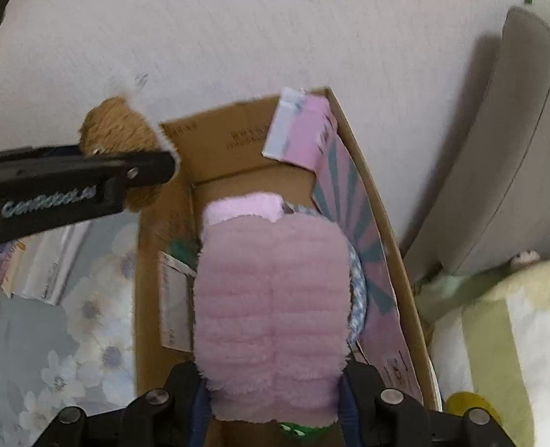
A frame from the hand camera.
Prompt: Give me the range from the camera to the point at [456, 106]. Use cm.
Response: 33.2

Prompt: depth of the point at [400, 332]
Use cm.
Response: 14.5

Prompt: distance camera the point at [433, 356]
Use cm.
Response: 36.7

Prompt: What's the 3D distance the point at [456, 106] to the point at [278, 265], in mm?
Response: 378

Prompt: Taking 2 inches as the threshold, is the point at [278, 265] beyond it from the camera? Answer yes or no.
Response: yes

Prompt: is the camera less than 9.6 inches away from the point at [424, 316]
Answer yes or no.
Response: no

